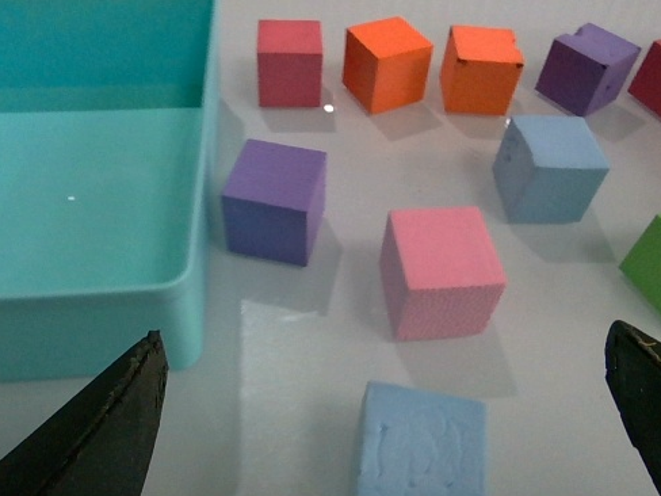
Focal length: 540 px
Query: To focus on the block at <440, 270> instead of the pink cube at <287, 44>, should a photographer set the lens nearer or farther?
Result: nearer
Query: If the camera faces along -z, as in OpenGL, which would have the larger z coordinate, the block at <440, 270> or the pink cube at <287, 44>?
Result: the block
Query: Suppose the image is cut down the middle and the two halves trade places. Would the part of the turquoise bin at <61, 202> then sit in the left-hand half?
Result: no
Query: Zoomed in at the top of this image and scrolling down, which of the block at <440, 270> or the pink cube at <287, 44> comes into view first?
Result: the pink cube
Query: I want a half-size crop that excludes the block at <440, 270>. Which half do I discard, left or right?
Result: right
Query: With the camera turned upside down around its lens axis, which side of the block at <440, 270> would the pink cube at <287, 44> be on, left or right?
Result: right
